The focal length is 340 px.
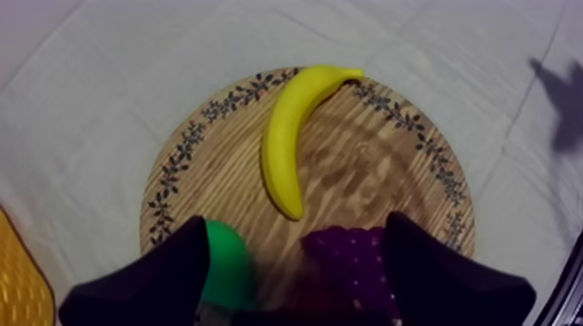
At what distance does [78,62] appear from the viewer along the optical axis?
14.83 inches

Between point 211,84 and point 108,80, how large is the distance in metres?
0.141

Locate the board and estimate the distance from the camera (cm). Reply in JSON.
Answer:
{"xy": [364, 182], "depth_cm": 32.0}

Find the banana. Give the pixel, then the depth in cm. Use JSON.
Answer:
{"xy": [286, 130], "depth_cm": 31.1}

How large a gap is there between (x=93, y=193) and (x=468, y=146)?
418 mm

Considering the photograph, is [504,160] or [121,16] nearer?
[504,160]

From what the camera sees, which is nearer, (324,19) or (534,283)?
(534,283)

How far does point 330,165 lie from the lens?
333 millimetres

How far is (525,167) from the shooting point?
319 millimetres

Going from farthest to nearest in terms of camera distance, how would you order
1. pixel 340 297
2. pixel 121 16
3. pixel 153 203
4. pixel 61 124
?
pixel 121 16 → pixel 61 124 → pixel 153 203 → pixel 340 297

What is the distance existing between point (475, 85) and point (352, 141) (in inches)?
6.89

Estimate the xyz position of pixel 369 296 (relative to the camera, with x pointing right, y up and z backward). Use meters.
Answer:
(0.064, -0.108, -0.257)

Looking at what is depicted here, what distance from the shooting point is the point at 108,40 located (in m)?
0.385

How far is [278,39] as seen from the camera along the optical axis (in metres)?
0.378

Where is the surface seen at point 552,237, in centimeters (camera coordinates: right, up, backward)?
(30.2, -8.4, -29.5)

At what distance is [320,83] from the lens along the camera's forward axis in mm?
325

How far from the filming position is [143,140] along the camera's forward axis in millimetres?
344

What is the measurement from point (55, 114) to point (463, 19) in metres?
0.558

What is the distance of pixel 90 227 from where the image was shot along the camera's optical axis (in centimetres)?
31.7
